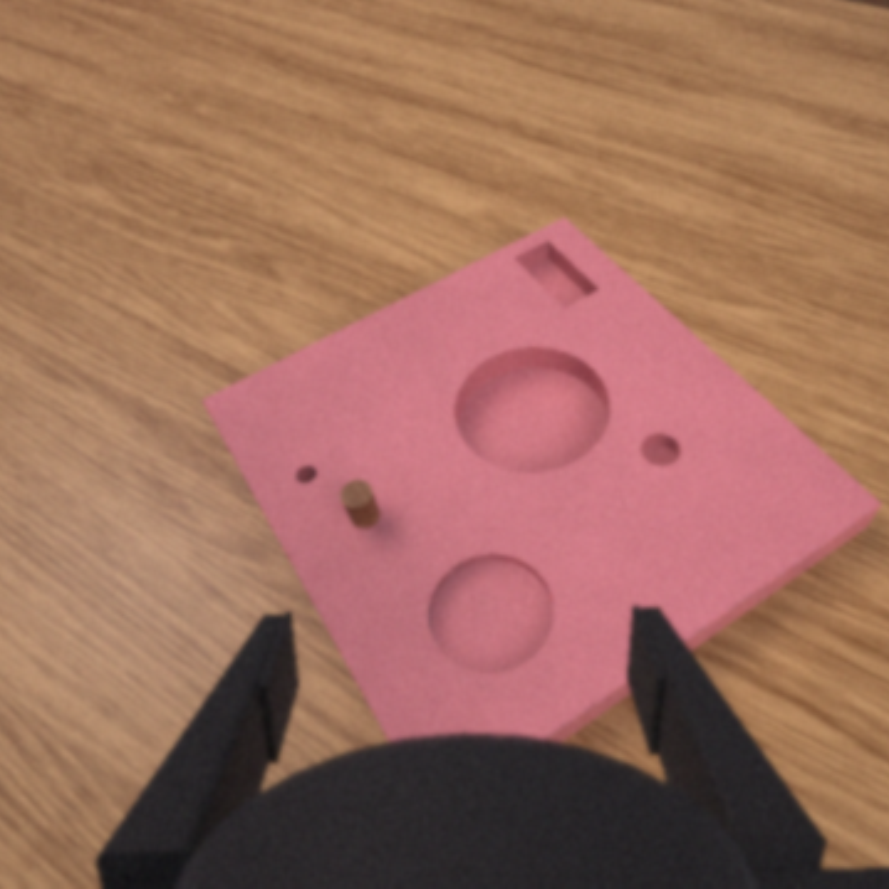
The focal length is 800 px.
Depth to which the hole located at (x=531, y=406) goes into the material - 1.1 centimetres
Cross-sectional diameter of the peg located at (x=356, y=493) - 0.9 centimetres
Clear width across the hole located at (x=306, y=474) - 0.7 centimetres
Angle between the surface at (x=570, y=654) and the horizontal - 0 degrees
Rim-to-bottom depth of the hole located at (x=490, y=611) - 0.4 centimetres
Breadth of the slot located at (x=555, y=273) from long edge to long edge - 1.5 centimetres
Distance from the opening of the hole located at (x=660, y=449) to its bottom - 0.6 centimetres
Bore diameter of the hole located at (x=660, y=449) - 1.2 centimetres
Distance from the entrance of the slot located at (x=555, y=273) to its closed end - 0.9 centimetres
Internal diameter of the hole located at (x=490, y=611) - 3.4 centimetres
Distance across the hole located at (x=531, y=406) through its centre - 4.9 centimetres
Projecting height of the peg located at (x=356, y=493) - 1.3 centimetres
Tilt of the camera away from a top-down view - 35 degrees
